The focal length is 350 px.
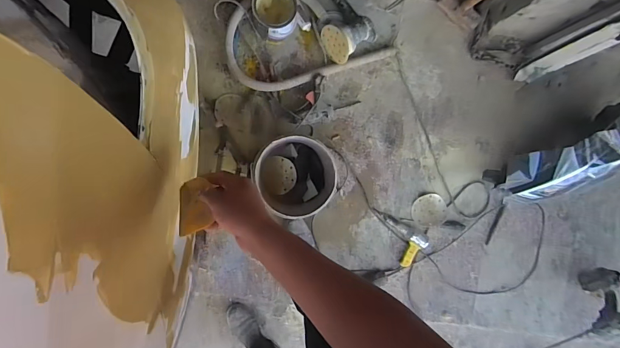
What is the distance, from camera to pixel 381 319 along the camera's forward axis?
0.407 meters

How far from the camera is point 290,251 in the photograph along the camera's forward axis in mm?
473

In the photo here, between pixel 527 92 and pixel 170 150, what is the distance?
1.421m

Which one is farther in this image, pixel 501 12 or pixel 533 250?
pixel 533 250

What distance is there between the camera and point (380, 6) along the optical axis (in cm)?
139.0

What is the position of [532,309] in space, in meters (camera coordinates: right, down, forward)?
(0.897, 0.548, 1.450)

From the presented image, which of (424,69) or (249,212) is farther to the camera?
(424,69)

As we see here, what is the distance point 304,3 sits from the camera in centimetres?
130.8

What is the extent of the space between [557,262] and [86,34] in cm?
179.0

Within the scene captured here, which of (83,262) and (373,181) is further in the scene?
(373,181)

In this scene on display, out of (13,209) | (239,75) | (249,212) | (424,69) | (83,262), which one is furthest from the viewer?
(424,69)

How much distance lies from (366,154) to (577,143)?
704 millimetres

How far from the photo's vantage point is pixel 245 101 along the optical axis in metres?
1.286

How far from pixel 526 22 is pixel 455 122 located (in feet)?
1.378

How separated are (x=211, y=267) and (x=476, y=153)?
1117mm

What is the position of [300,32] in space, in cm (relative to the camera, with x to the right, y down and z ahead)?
(-3.6, -53.3, 132.5)

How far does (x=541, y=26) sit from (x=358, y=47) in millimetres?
652

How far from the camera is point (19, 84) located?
0.979 feet

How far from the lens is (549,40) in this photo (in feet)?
4.265

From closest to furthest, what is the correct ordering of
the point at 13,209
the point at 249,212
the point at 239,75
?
the point at 13,209 < the point at 249,212 < the point at 239,75

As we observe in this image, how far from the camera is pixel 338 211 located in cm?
136.5

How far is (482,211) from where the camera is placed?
4.661 feet

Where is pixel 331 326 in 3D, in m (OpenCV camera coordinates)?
(0.027, 0.189, 0.437)
